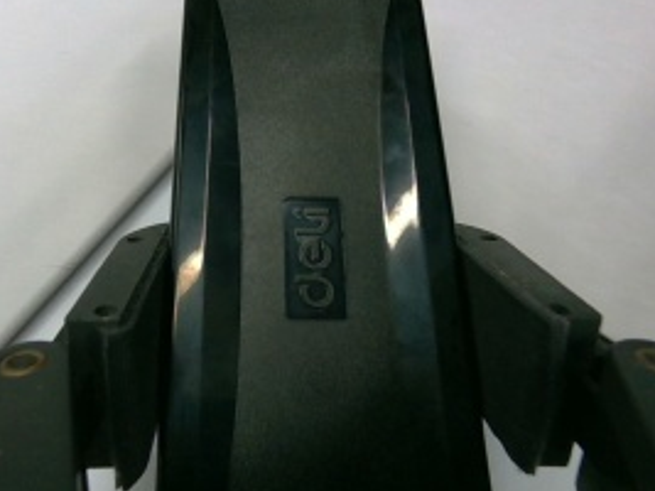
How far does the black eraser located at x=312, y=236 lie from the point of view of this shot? Roughly 8.4 centimetres.
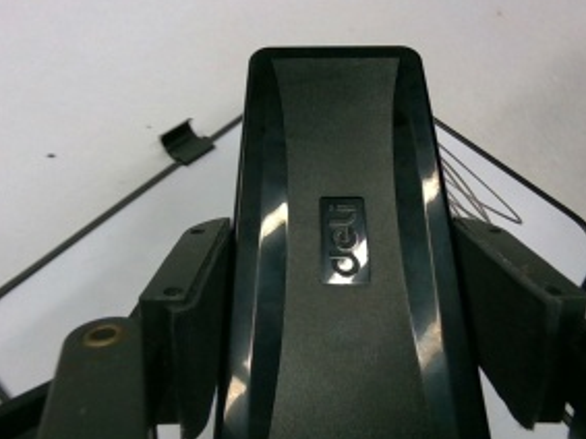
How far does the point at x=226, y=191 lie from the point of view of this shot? Roughly 19.2 centimetres.
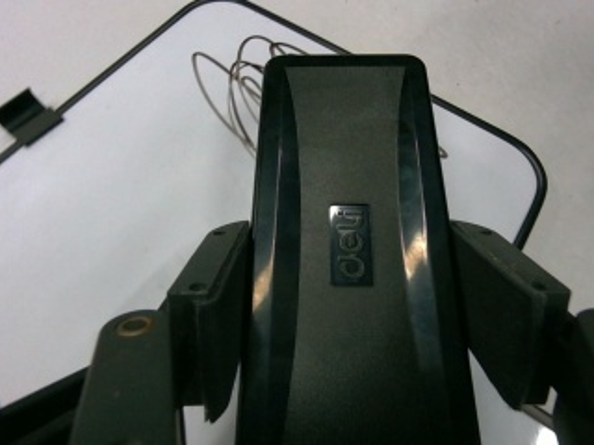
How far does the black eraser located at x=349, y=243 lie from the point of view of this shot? Roughly 8.5 centimetres.
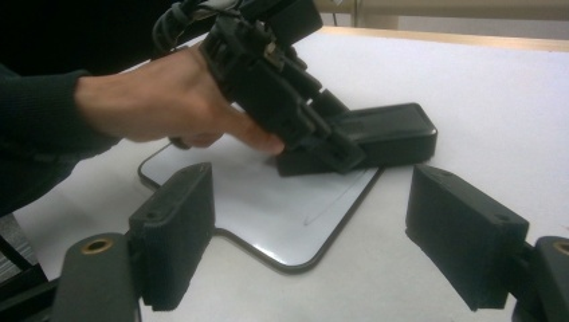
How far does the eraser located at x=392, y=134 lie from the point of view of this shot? Roughly 22.3 centimetres.
